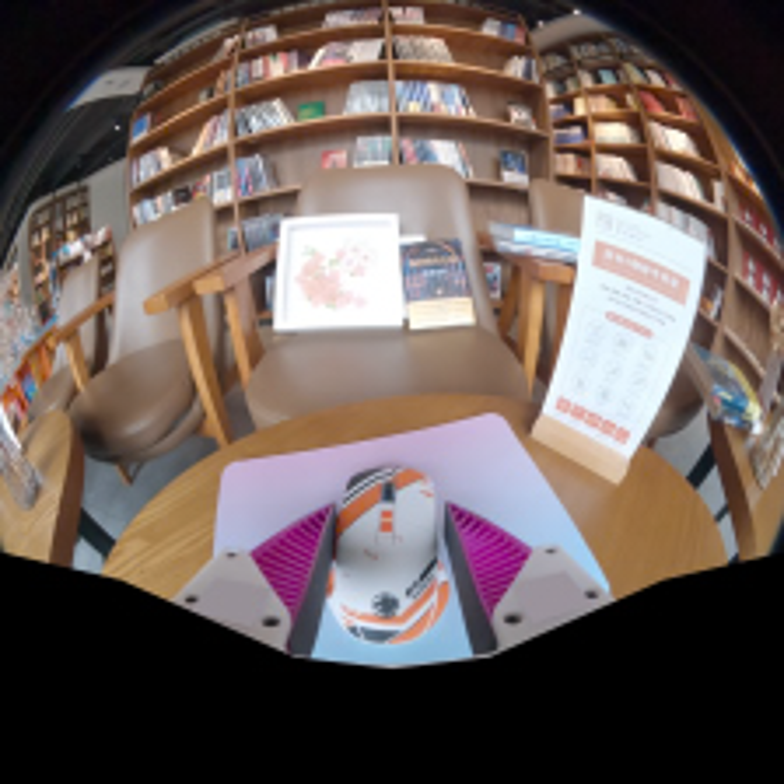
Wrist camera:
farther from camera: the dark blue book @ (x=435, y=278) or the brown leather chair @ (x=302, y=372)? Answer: dark blue book
